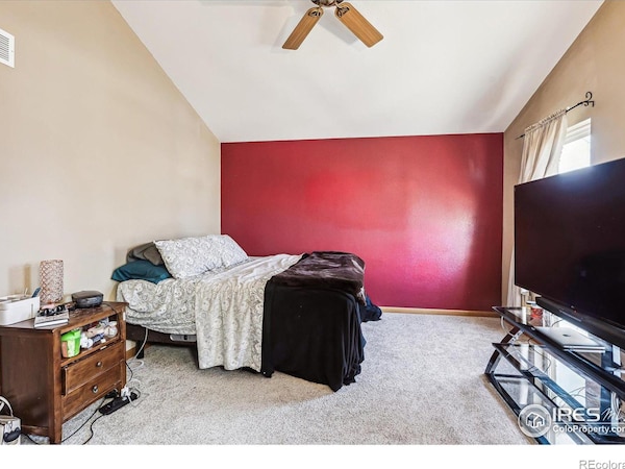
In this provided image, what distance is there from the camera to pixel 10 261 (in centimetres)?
175

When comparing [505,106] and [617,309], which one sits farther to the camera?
[505,106]

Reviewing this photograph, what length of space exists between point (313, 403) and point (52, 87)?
8.93 ft

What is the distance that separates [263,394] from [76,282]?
1575mm

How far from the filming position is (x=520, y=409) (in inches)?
71.2

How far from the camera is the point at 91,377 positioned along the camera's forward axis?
1.74 meters

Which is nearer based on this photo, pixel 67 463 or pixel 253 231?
pixel 67 463

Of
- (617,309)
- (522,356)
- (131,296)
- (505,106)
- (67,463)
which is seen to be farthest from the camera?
(505,106)

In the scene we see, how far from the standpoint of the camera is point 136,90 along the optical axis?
272 cm

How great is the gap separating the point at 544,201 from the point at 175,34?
3.26 metres

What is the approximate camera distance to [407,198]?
3834mm

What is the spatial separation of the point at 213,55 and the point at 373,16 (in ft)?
5.06

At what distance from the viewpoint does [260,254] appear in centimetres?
428

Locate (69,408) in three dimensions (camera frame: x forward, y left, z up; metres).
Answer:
(1.59, 1.31, -0.94)

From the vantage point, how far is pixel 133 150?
2.67 meters

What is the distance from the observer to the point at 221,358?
2.30 m

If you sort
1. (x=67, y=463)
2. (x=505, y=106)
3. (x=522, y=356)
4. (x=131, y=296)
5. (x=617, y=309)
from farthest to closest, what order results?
(x=505, y=106), (x=131, y=296), (x=522, y=356), (x=617, y=309), (x=67, y=463)

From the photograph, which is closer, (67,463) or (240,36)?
(67,463)

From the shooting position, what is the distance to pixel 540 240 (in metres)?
1.94

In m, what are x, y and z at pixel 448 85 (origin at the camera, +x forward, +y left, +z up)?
(3.00, -1.38, 1.51)

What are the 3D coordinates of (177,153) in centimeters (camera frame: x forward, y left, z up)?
(330, 151, 90)

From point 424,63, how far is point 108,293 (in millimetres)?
3449

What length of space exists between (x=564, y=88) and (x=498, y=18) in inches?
35.0
